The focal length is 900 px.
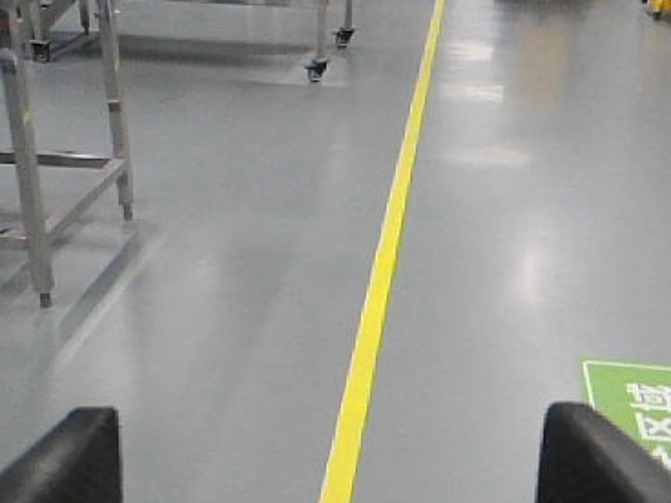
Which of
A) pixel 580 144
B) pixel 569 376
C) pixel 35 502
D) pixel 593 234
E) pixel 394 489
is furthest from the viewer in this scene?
pixel 580 144

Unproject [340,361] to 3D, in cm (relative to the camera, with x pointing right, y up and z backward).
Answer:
(1.1, -25.5, -207.3)

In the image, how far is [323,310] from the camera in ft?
7.519

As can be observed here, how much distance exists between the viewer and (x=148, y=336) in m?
2.157

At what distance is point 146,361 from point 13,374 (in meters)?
0.288

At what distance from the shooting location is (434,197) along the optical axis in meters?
3.007

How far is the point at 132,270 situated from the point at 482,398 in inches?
41.39

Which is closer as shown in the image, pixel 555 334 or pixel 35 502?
pixel 35 502

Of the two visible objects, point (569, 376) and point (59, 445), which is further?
point (569, 376)

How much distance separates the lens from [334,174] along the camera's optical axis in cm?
318.1

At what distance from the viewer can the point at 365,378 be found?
2.015 meters

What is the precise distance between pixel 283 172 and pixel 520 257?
3.215ft

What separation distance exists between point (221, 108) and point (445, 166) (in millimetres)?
1119

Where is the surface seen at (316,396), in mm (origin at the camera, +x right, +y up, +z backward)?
(-41, -314, -1944)

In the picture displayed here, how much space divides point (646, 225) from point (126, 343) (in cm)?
165.0

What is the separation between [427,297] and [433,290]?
0.041 m

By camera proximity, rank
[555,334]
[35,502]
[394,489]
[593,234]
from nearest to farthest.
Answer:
[35,502]
[394,489]
[555,334]
[593,234]

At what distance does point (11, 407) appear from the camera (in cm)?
189.0

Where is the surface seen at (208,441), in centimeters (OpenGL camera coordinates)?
(-25.2, -38.0, -179.4)

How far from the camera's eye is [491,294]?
239.3cm

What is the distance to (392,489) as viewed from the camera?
1.678 metres

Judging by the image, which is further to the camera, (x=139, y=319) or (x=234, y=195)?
(x=234, y=195)

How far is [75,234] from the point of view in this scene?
268.4 centimetres
